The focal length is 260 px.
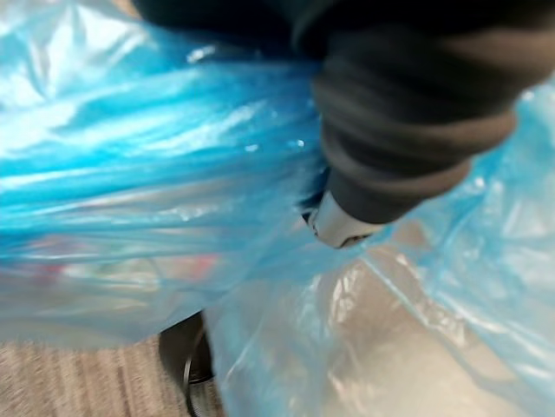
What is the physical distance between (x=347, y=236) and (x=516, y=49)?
0.073 meters

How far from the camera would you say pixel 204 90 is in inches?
3.29

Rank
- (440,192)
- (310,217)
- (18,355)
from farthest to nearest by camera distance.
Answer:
(18,355) → (310,217) → (440,192)

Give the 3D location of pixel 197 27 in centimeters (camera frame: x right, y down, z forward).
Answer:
(-2.5, -5.3, 7.4)

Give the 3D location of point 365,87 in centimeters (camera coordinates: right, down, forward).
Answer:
(1.6, -2.7, 5.4)

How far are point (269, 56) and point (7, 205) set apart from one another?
94 millimetres

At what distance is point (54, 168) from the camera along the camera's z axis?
0.083 meters

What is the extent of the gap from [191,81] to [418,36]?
0.217 feet

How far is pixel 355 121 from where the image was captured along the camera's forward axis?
6.1cm

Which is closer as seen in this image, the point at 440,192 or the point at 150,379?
the point at 440,192

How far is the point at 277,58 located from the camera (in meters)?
0.081

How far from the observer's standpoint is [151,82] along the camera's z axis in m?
0.082

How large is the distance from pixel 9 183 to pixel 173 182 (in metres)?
0.047

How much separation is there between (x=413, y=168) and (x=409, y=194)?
10mm

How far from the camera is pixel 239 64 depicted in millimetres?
81

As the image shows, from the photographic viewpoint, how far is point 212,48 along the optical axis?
0.258ft

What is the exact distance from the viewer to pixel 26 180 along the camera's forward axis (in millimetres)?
81

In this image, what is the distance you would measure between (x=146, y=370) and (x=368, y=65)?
0.678 meters

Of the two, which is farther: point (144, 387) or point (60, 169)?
point (144, 387)

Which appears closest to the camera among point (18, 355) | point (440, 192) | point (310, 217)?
point (440, 192)

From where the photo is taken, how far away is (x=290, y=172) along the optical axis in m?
0.104

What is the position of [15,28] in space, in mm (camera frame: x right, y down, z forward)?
(-91, -63, 85)

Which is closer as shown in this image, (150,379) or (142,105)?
(142,105)
